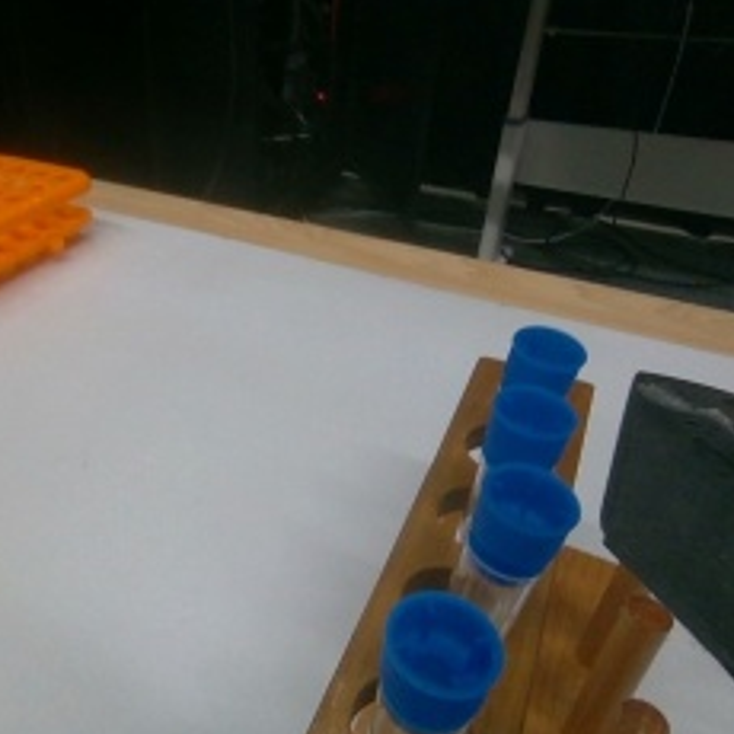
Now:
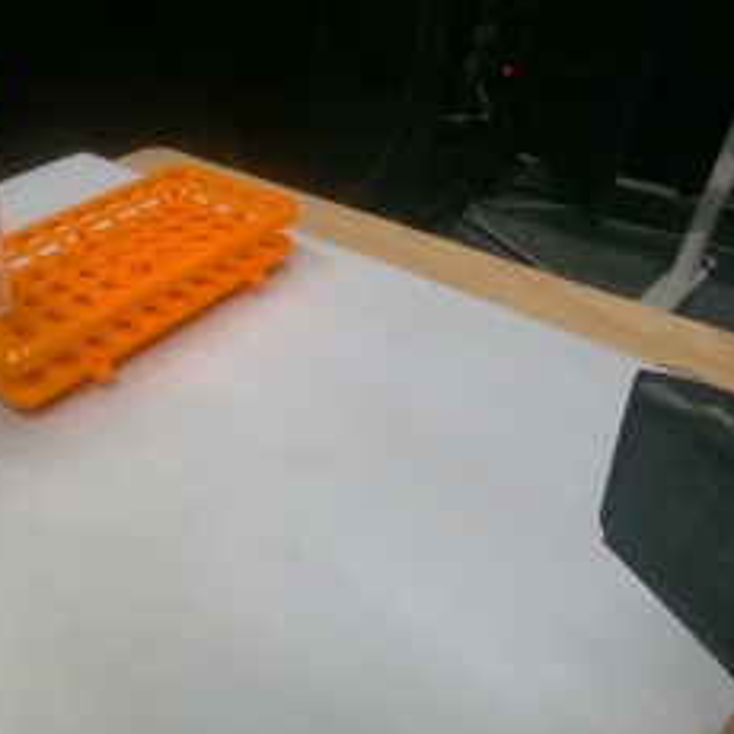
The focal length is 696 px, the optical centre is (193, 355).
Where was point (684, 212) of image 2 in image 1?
[480, 210]
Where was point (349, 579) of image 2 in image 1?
[133, 473]
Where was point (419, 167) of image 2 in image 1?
[249, 184]
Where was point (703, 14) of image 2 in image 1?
[472, 40]
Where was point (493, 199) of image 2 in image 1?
[322, 212]
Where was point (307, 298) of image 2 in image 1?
[107, 260]
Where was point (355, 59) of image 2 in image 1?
[177, 85]
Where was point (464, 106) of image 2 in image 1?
[284, 128]
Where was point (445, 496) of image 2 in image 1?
[224, 399]
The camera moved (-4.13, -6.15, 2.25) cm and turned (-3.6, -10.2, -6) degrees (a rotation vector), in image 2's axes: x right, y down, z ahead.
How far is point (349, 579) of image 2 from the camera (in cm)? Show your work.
Same point in image 1: (133, 473)
Lens distortion: small
Without the rotation = (133, 473) rotated by (3.6, 10.2, 6) degrees = (247, 428)
Disparity in y = 428 - 579 = -151 px
Pixels from centre = 428 - 355 = 73 px
Depth = (focal length * move down - pixels from centre * move ahead) / disparity = (696 * (-6.15) - 73 * 2.25) / (-151) = (-4280.4 - 164.25) / (-151) = -4444.65 / (-151) = 29.4 cm
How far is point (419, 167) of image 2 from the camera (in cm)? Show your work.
Same point in image 1: (249, 184)
Lens distortion: small
Without the rotation = (249, 184) rotated by (3.6, 10.2, 6) degrees = (400, 144)
Disparity in y = 144 - 167 = -23 px
Pixels from centre = 144 - 355 = -211 px
Depth = (focal length * move down - pixels from centre * move ahead) / disparity = (696 * (-6.15) - (-211) * 2.25) / (-23) = (-4280.4 - (-474.75)) / (-23) = -3805.65 / (-23) = 165.5 cm
